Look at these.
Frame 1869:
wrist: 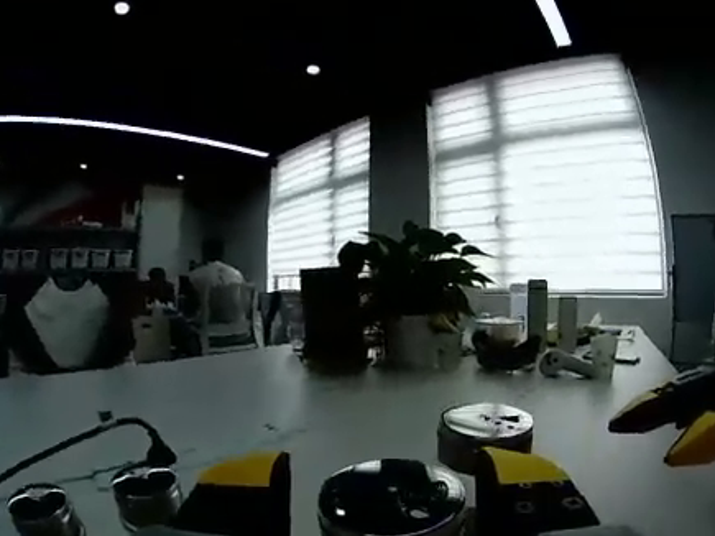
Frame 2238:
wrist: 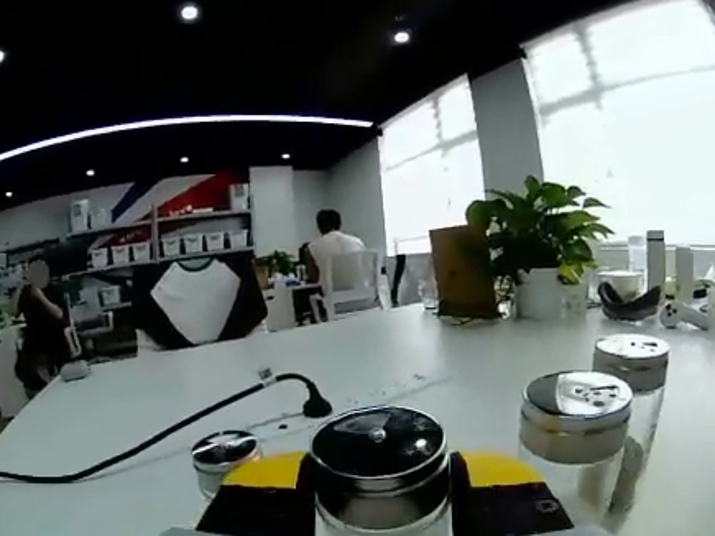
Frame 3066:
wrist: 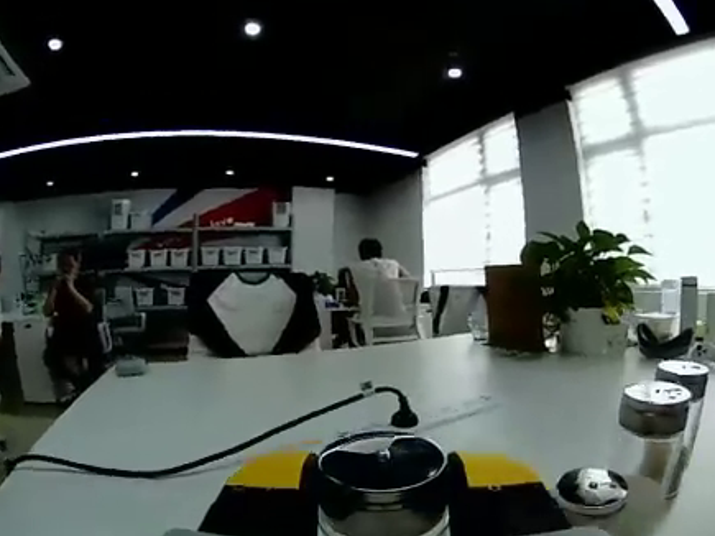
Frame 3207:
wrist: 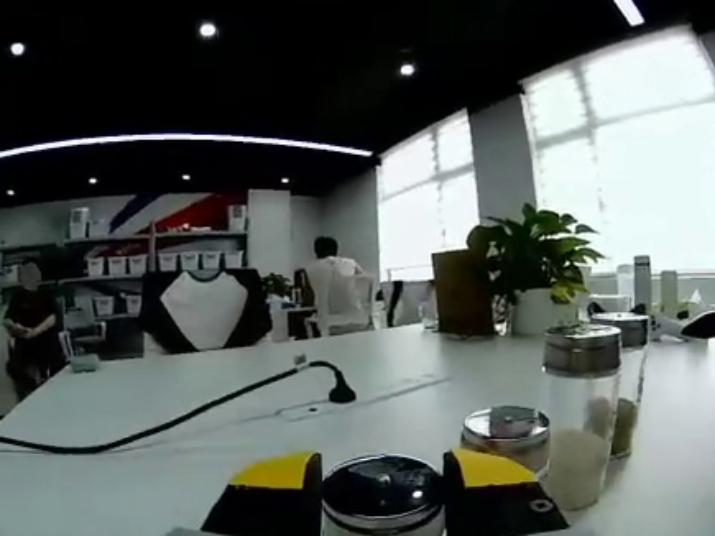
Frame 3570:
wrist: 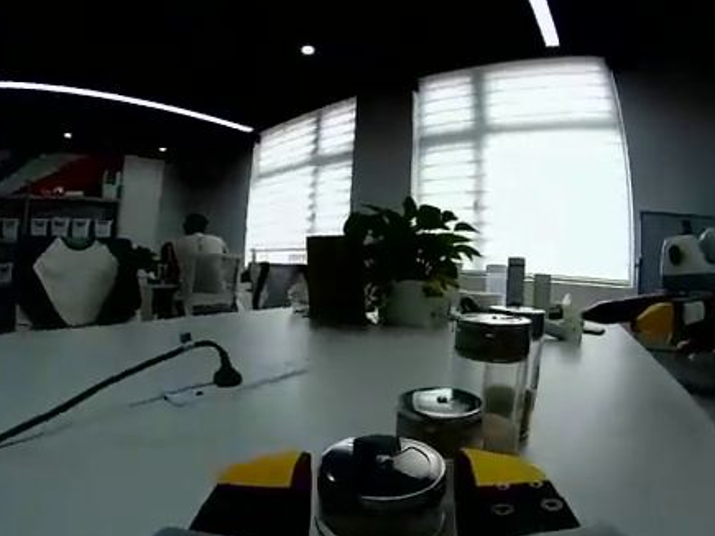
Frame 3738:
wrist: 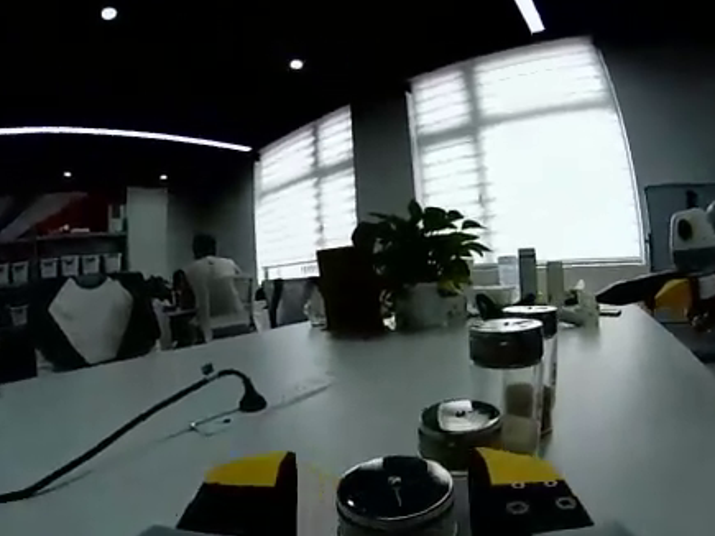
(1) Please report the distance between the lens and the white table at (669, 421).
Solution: Maybe 0.21 metres.
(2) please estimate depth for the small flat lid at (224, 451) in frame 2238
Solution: It's roughly 0.17 metres from the lens.
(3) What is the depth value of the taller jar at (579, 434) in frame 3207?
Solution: Approximately 0.16 metres.
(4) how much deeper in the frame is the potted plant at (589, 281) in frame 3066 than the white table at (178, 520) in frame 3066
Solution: Looks like 0.55 metres.
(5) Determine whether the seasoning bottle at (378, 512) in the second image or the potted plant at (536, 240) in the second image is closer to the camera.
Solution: The closer one is the seasoning bottle.
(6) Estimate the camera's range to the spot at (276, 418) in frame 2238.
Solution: The spot at (276, 418) in frame 2238 sits about 0.40 metres away.
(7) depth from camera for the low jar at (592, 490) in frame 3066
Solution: That's 0.12 metres.
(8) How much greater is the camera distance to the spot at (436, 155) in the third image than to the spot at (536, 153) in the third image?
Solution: The gap is 1.56 metres.
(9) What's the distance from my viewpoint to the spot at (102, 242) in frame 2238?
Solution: Estimated at 4.01 metres.
